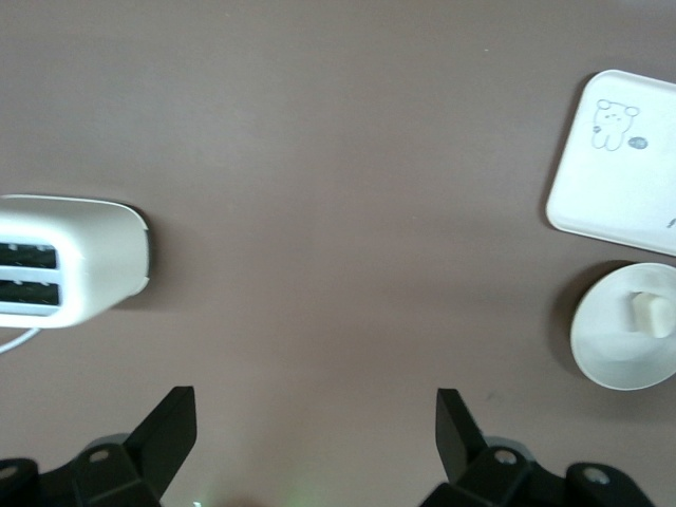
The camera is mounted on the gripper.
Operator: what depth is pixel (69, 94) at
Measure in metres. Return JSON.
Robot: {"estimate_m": 0.547}
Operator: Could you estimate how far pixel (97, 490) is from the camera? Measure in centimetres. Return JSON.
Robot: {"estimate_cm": 9.3}
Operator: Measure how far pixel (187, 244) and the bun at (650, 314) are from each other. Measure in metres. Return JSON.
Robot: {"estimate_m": 0.672}
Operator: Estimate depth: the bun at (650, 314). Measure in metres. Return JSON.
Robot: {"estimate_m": 0.580}
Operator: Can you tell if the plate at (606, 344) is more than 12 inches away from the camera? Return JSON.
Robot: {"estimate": true}
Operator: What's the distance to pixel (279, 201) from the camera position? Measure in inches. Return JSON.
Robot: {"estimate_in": 22.9}
